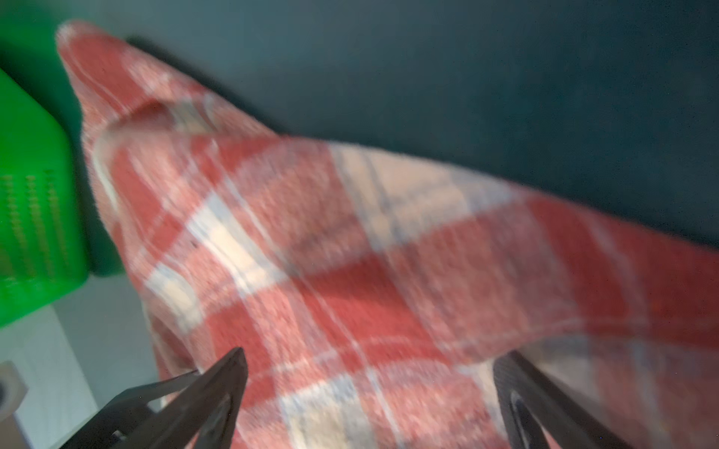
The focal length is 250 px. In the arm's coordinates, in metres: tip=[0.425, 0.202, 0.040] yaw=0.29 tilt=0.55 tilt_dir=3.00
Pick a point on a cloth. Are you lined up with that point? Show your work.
Cloth: at (378, 267)
Where the gripper would land: (386, 328)
Error right in the image ≈ -0.004 m
Error up in the image ≈ 0.027 m
Image right, in the arm's axes = (cos(yaw), sin(yaw)) = (cos(0.29), sin(0.29)) = (0.958, 0.286)
Image up, in the arm's axes = (-sin(yaw), cos(yaw)) = (-0.286, 0.958)
Move = error right × image right + error up × image up = -0.004 × (0.958, 0.286) + 0.027 × (-0.286, 0.958) = (-0.012, 0.025) m
Target = tip + move = (0.425, 0.202) + (-0.012, 0.025) = (0.413, 0.227) m
Distance to move = √((-0.012)² + 0.025²) = 0.028 m
Lined up (within 0.02 m)? 0.028 ≥ 0.02, so no
